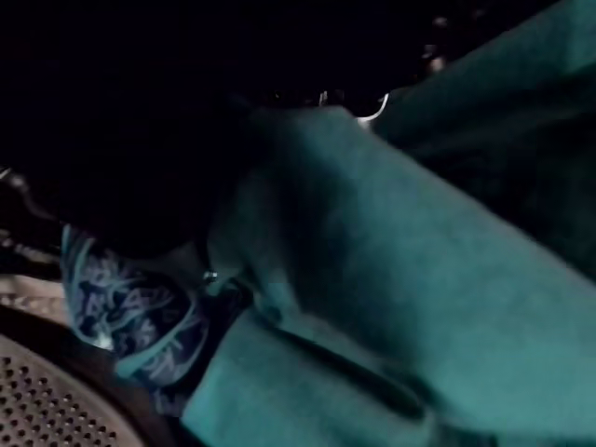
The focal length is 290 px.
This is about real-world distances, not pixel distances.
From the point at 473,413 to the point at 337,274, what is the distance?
0.111 feet

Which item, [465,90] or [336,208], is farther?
[465,90]

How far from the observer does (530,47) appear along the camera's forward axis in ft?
0.24

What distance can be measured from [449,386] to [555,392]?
0.01 meters

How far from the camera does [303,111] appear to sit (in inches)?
2.66

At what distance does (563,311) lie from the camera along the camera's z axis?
47mm

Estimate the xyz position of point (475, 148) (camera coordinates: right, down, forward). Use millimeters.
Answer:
(57, -29, 91)

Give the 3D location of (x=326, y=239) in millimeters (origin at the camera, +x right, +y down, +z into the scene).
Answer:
(8, 0, 63)

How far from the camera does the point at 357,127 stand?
0.06 metres

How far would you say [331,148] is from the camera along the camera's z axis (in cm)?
6.2

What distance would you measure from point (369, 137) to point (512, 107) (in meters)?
0.05

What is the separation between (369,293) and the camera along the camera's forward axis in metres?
0.06

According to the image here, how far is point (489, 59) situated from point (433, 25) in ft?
0.17

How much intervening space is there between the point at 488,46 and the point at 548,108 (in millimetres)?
25

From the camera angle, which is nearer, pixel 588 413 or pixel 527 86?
pixel 588 413

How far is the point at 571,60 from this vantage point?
6.9cm

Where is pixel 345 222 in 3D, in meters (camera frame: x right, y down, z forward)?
(0.011, -0.004, 0.060)

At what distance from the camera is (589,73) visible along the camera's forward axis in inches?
2.92

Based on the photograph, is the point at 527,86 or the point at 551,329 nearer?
the point at 551,329

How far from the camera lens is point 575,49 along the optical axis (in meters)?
0.07

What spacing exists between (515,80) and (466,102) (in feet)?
0.04
